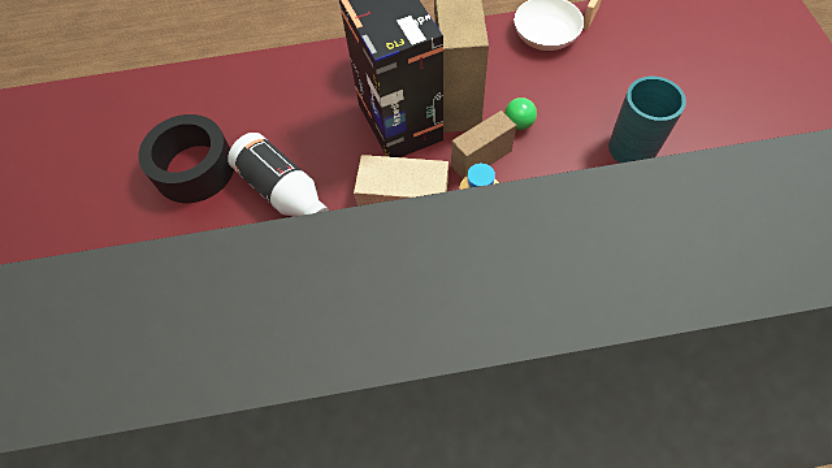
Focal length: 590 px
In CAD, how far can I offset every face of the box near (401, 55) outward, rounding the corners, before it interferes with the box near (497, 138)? 4 centimeters.
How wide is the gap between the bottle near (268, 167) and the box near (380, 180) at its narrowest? 4 centimeters.
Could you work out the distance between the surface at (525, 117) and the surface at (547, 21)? 22 centimeters.
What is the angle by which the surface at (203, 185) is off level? 90°.
